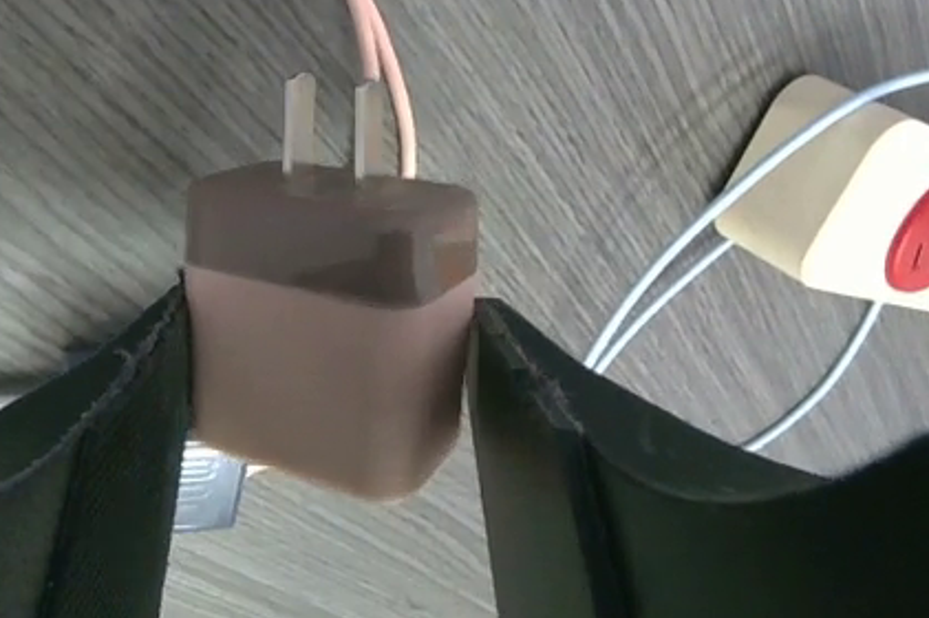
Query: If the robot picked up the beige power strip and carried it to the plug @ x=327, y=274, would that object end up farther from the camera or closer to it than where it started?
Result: Closer
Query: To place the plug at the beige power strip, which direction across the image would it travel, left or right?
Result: Right
